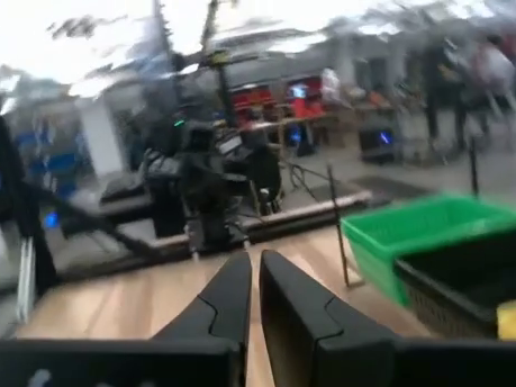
how to center the jaws on the black basket at pixel (500, 268)? left or right, up or down, how much
[cm] Tell me briefly. -> 25.6cm to the right and 12.3cm down, then it's aligned.
Distance from the jaw tips to the black basket at pixel (500, 268) along the approach axis (cm)? Tell me briefly. -> Roughly 20.4cm ahead of the tips.
left or right of the jaws: the green basket at pixel (390, 232)
Answer in a sentence. -> I'd say right.
Is the green basket at pixel (390, 232) beyond where the jaws end up after a 69cm advance along their pointing direction? -> No.
